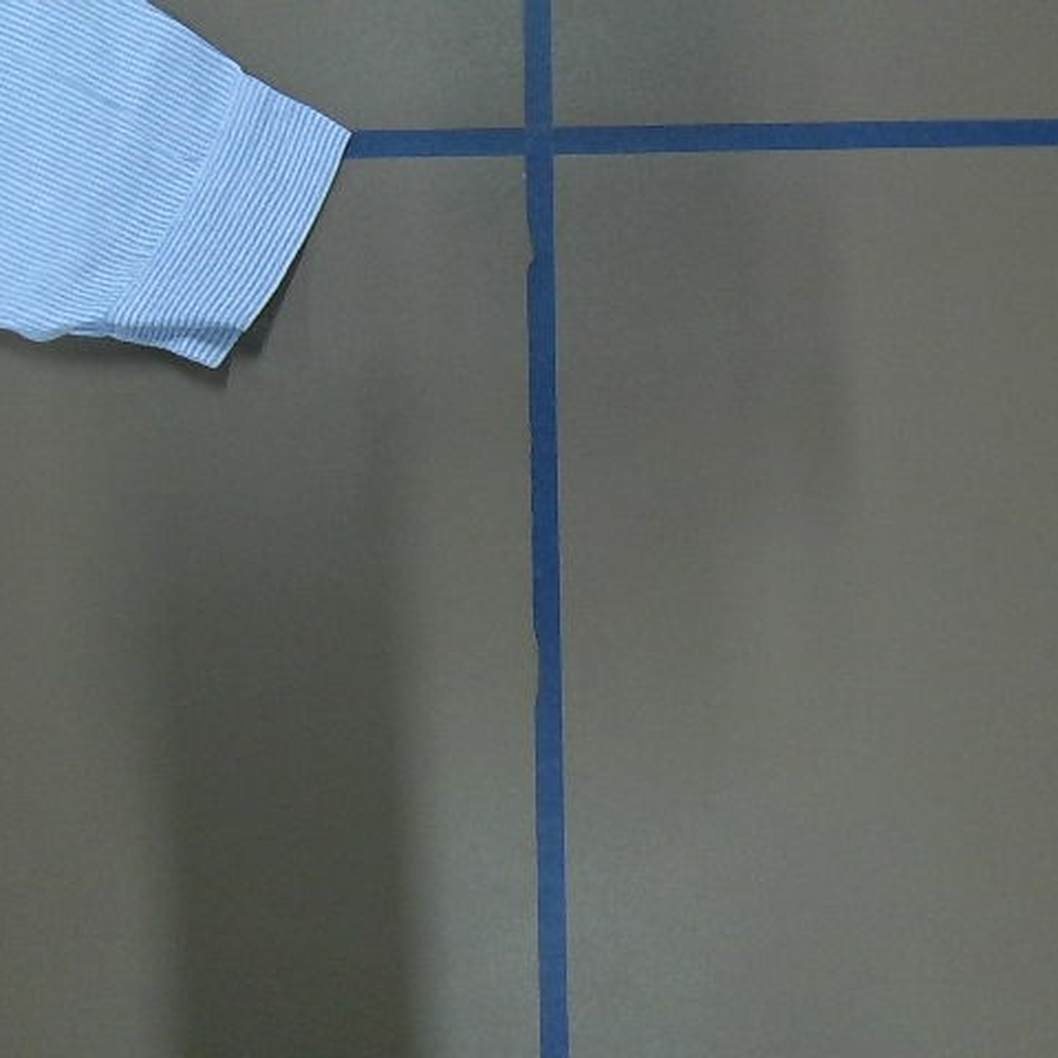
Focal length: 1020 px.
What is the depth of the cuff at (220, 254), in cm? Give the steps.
True size ≈ 10.1 cm
Opposite edges: (169, 349), (302, 105)
Apparent size = sqrt((302 - 169)^2 + (349 - 105)^2) = 278 px
Depth = focal length * true size / apparent size = 1020 * 10.1 / 278 = 37.1 cm
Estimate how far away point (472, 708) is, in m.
0.369
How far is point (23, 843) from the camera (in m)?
0.366
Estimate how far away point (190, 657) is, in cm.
36.8
